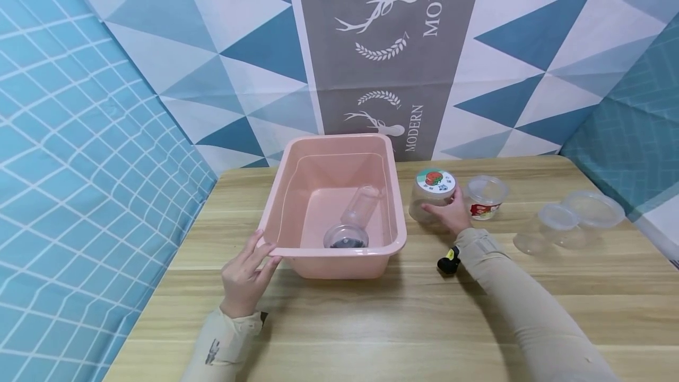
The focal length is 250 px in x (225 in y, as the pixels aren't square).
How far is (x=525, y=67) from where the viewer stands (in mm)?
505

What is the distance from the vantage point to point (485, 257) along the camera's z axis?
1.313ft

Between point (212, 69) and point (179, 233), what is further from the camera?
point (179, 233)

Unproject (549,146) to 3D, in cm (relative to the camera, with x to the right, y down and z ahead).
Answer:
(54.7, -13.1, 66.2)

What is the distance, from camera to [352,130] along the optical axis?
644mm

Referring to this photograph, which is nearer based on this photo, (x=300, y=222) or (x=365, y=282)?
(x=365, y=282)

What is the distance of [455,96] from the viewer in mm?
562

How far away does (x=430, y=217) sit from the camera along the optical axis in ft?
1.884

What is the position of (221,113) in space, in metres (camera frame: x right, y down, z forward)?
(-0.307, -0.212, 0.611)

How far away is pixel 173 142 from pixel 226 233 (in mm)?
289

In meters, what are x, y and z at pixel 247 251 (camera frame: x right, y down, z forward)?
(-0.139, 0.096, 0.350)

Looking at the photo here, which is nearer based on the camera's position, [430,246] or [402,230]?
[402,230]

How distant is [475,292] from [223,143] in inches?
33.06

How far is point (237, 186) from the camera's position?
715 millimetres

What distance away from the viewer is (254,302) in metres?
0.351

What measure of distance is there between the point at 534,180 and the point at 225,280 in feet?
2.367

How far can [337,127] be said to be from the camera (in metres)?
0.642

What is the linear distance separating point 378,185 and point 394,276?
235 millimetres

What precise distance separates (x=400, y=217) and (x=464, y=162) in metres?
0.419

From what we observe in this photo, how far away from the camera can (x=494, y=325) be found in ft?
1.341

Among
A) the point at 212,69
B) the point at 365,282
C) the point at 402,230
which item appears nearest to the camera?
the point at 402,230

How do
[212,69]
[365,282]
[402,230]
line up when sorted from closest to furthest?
1. [402,230]
2. [365,282]
3. [212,69]

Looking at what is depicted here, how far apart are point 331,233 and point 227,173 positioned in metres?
0.460
